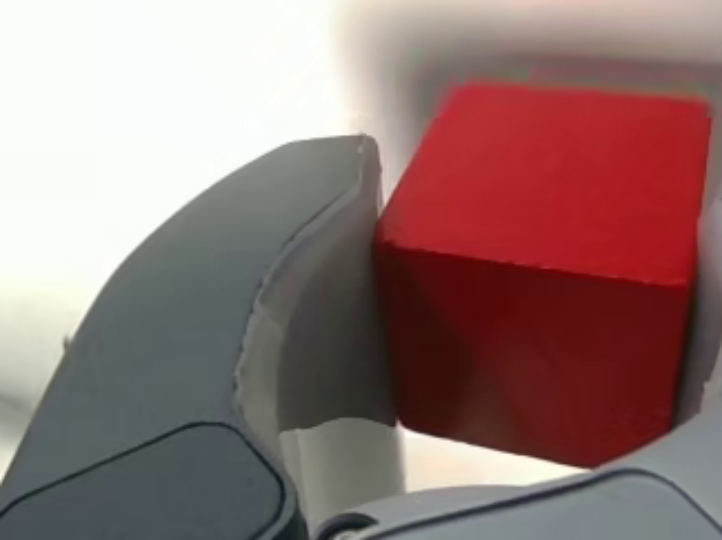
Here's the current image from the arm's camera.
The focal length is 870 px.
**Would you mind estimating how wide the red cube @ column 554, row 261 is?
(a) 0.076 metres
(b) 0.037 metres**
b

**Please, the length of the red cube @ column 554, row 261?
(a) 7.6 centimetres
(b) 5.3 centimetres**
b

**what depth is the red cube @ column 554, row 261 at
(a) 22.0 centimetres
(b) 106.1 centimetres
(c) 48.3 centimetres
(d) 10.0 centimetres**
d

